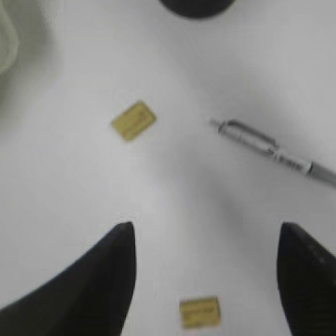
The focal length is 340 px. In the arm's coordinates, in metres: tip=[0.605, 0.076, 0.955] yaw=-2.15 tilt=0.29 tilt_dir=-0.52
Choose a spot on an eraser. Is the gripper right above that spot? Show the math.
Eraser: at (199, 312)
Where the gripper would land: (205, 176)
Gap right in the image ≈ -0.003 m
Gap up in the image ≈ -0.121 m
Image right, in the arm's axes = (cos(yaw), sin(yaw)) = (cos(-2.15), sin(-2.15)) = (-0.547, -0.837)
Image up, in the arm's axes = (-sin(yaw), cos(yaw)) = (0.837, -0.547)
Move = gap right × image right + gap up × image up = -0.003 × (-0.547, -0.837) + (-0.121) × (0.837, -0.547) = (-0.100, 0.069) m
Goal = tip + move = (0.605, 0.076) + (-0.100, 0.069) = (0.505, 0.145) m
Length of the move = √((-0.100)² + 0.069²) = 0.121 m
Lined up (within 0.02 m)? 0.121 ≥ 0.02, so no
